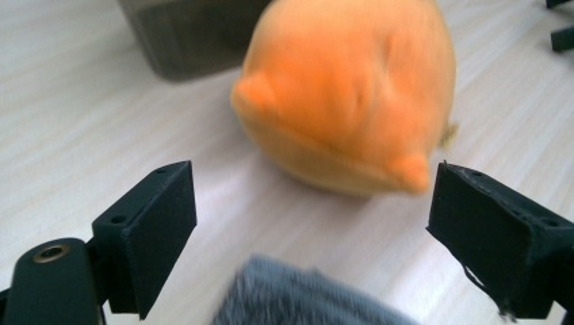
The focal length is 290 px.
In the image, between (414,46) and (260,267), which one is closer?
(414,46)

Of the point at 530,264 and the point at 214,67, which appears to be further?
the point at 214,67

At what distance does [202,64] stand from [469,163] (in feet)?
0.740

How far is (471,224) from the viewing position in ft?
0.265

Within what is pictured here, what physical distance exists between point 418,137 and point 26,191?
0.783 feet

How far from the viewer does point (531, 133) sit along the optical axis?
246 millimetres

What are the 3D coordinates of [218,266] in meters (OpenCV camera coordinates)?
(-0.040, 0.061, 0.172)

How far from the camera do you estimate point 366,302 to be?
16.6 cm

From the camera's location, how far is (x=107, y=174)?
198mm

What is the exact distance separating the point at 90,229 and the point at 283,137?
0.434ft

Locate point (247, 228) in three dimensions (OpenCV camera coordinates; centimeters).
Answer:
(-2.5, 4.1, 18.5)

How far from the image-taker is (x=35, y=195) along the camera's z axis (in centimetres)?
18.6

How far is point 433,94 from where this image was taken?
0.151m

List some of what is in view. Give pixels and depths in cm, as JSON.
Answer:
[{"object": "plush toy", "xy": [345, 95], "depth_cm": 13.2}, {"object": "grey cloth", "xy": [305, 302], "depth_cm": 16.3}]

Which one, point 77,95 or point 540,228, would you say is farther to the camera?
point 77,95

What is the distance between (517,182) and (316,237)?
162mm

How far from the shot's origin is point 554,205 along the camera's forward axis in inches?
8.30

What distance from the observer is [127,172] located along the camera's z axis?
7.85 inches
